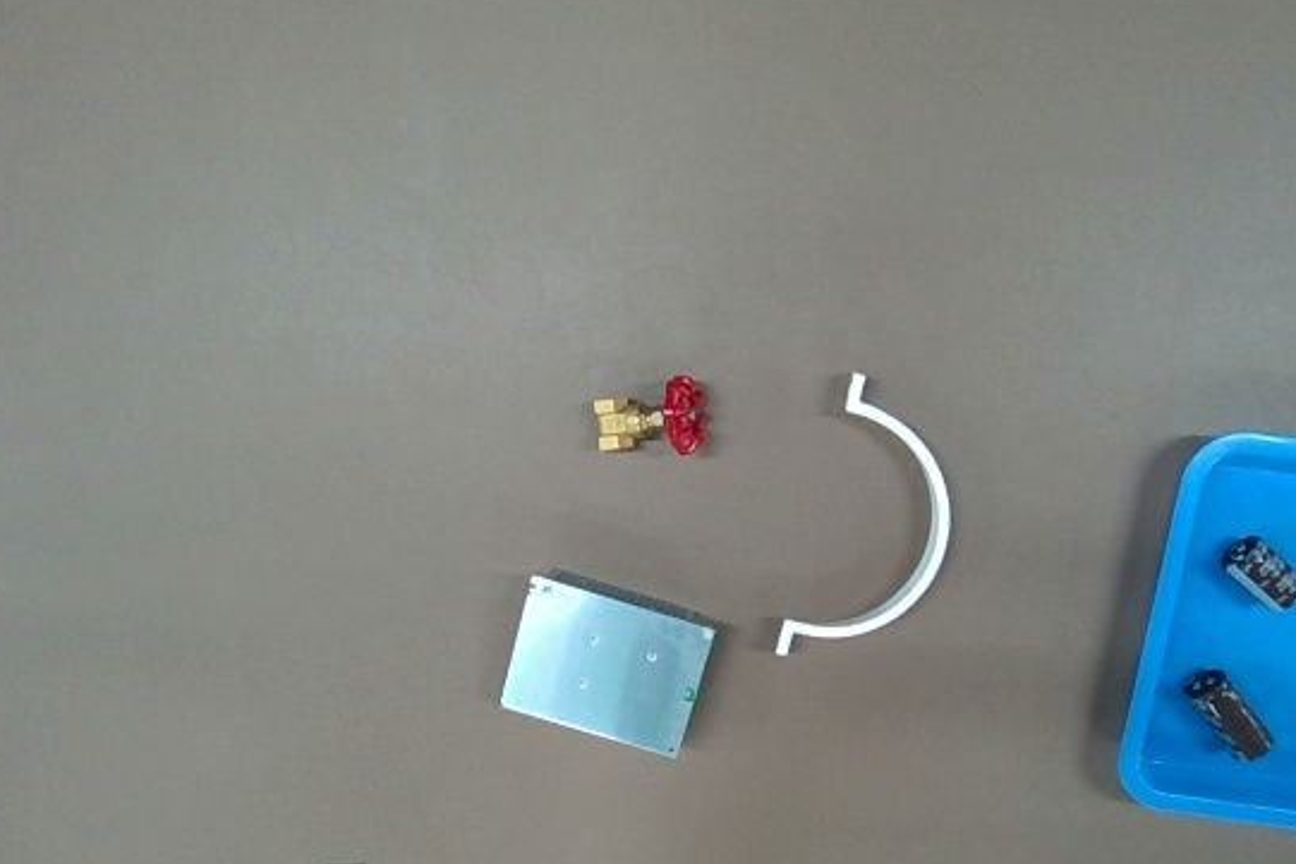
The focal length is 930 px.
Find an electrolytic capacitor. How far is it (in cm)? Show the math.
Location: (1218, 702)
Edge pixels: (1196, 673), (1262, 756)
Size in the image = sqrt((1262 - 1196)^2 + (756 - 673)^2) = 106 px
Real size: about 7.0 cm
Distance = focal length * real size / size in the image = 930 * 7.0 / 106 = 61.4 cm
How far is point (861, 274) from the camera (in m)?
0.615
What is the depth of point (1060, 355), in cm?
61.7
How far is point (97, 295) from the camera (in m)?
0.650
